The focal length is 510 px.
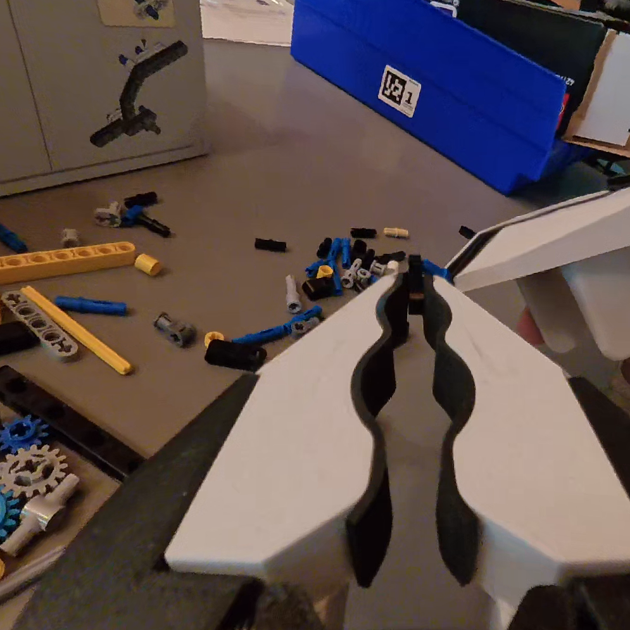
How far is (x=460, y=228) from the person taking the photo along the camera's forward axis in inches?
13.96

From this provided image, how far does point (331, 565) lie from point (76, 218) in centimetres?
24.4

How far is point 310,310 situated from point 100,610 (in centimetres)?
19.2

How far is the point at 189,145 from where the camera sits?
331mm

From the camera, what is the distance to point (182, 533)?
0.237 feet

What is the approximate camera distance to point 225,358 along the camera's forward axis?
0.218m

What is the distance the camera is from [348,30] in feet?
1.521

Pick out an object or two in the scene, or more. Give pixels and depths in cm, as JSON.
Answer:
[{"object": "counter", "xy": [236, 180], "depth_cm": 33.2}]

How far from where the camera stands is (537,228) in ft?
0.509

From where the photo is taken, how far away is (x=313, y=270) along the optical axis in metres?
0.275

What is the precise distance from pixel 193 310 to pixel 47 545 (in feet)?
0.350

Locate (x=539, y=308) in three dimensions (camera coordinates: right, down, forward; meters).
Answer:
(0.090, -0.003, 0.190)

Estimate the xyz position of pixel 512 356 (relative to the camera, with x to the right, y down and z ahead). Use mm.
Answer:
(39, 8, 94)

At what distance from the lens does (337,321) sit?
0.112 meters
